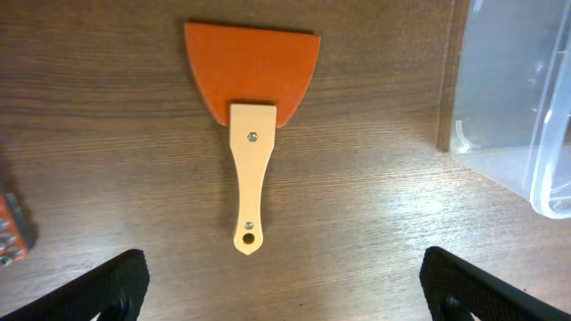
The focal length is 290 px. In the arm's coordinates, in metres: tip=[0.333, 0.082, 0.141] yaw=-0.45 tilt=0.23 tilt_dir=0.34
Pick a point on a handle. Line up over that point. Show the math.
Handle: pixel (252, 117)
Spot straight below the gripper: (256, 155)
Offset right in the image ≈ -0.002 m
Offset up in the image ≈ 0.029 m
Image right, in the arm's axes = (cos(yaw), sin(yaw)) = (cos(-0.45), sin(-0.45)) = (0.900, -0.435)
Image up, in the arm's axes = (-sin(yaw), cos(yaw)) = (0.435, 0.900)
Move = offset right · image right + offset up · image up = -0.002 · (0.900, -0.435) + 0.029 · (0.435, 0.900) = (0.011, 0.027) m
New position = tip + move = (0.333, 0.082) + (0.011, 0.027) = (0.344, 0.109) m
Distance to move = √(0.011² + 0.027²) = 0.029 m
Already lined up (within 0.02 m)? 0.029 ≥ 0.02, so no
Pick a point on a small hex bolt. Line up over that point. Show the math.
Small hex bolt: pixel (252, 136)
Spot straight below the gripper: (256, 155)
Offset right in the image ≈ -0.002 m
Offset up in the image ≈ 0.014 m
Image right, in the arm's axes = (cos(yaw), sin(yaw)) = (cos(-0.45), sin(-0.45)) = (0.900, -0.435)
Image up, in the arm's axes = (-sin(yaw), cos(yaw)) = (0.435, 0.900)
Move = offset right · image right + offset up · image up = -0.002 · (0.900, -0.435) + 0.014 · (0.435, 0.900) = (0.004, 0.013) m
New position = tip + move = (0.333, 0.082) + (0.004, 0.013) = (0.337, 0.095) m
Distance to move = √(0.004² + 0.013²) = 0.014 m
Already lined up (within 0.02 m)? 0.014 < 0.02, so yes
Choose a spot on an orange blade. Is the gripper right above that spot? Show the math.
Orange blade: pixel (252, 63)
Spot straight below the gripper: (256, 155)
Offset right in the image ≈ -0.001 m
Offset up in the image ≈ 0.067 m
Image right, in the arm's axes = (cos(yaw), sin(yaw)) = (cos(-0.45), sin(-0.45)) = (0.900, -0.435)
Image up, in the arm's axes = (-sin(yaw), cos(yaw)) = (0.435, 0.900)
Move = offset right · image right + offset up · image up = -0.001 · (0.900, -0.435) + 0.067 · (0.435, 0.900) = (0.028, 0.061) m
New position = tip + move = (0.333, 0.082) + (0.028, 0.061) = (0.361, 0.143) m
Distance to move = √(0.028² + 0.061²) = 0.067 m
Lined up (within 0.02 m)? 0.067 ≥ 0.02, so no
